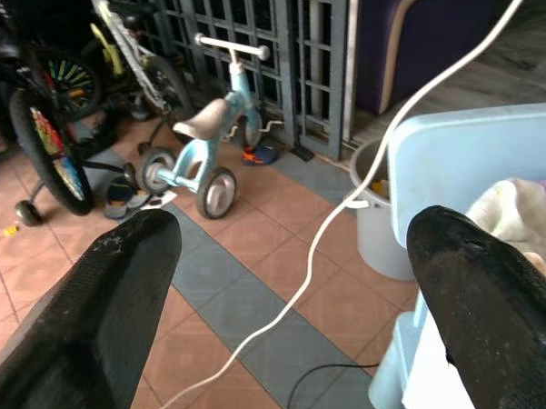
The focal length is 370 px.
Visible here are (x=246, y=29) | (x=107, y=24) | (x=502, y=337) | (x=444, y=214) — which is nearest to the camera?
(x=502, y=337)

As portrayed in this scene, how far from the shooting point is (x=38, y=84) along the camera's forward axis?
1.235 metres

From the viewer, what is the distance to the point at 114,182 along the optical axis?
4.259 ft

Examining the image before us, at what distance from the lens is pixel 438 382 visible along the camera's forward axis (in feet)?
0.944

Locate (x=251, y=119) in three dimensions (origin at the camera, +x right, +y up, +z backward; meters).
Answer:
(-0.081, 0.309, -1.342)

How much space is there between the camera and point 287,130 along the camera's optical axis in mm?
1372

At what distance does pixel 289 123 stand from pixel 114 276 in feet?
4.330

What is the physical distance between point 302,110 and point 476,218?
41.12 inches

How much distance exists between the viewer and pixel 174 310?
982 millimetres

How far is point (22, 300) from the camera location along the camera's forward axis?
3.371 ft

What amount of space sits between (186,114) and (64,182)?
18.11 inches

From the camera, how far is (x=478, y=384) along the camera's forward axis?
0.235 ft

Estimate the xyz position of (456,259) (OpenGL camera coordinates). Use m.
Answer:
(0.039, -0.012, -0.078)

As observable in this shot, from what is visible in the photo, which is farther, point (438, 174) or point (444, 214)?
point (438, 174)

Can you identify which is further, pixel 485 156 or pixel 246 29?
pixel 246 29

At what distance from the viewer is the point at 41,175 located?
41.15 inches

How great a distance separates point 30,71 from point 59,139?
26.2 centimetres

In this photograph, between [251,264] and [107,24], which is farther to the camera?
[107,24]

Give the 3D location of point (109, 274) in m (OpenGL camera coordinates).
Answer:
(-0.029, -0.012, -0.065)

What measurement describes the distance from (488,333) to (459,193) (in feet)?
1.315

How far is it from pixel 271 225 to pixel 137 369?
1.075m

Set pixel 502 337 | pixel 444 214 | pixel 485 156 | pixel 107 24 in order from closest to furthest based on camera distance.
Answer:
pixel 502 337 → pixel 444 214 → pixel 485 156 → pixel 107 24

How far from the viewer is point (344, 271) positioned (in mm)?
1012
